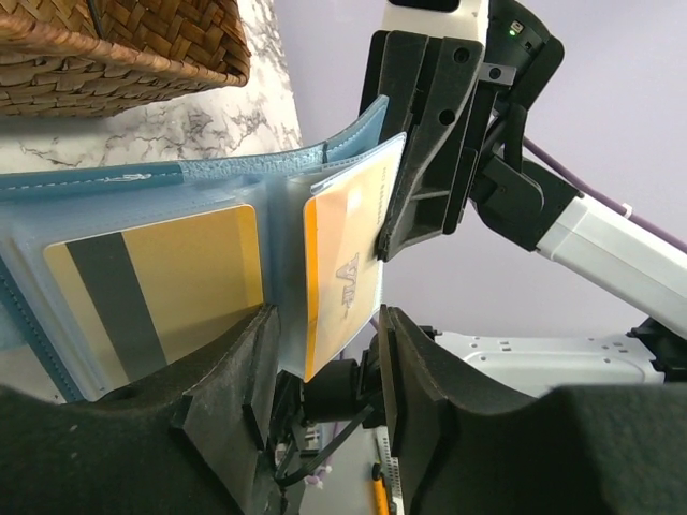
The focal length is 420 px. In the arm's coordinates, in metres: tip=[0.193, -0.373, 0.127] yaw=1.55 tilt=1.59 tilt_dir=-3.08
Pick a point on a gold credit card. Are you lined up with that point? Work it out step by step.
Gold credit card: at (156, 290)
Going straight down, the gripper lands at: (314, 318)
Offset right in the picture ≈ -0.042 m
Offset up in the picture ≈ -0.015 m (measured parallel to the ground, though from here the point appears above the landing spot)
Picture right, in the arm's axes = (cos(yaw), sin(yaw)) = (cos(1.55), sin(1.55)) = (0.021, 1.000)
Picture up, in the arm's axes = (-sin(yaw), cos(yaw)) = (-1.000, 0.021)
Move = offset right * picture right + offset up * picture up = -0.042 * (0.021, 1.000) + (-0.015) * (-1.000, 0.021) = (0.014, -0.042) m
Target = tip + move = (0.193, -0.373) + (0.014, -0.042) = (0.207, -0.415) m
Distance to move = sqrt(0.014^2 + (-0.042)^2) = 0.044 m
Lined up (within 0.02 m)? 0.044 >= 0.02, so no
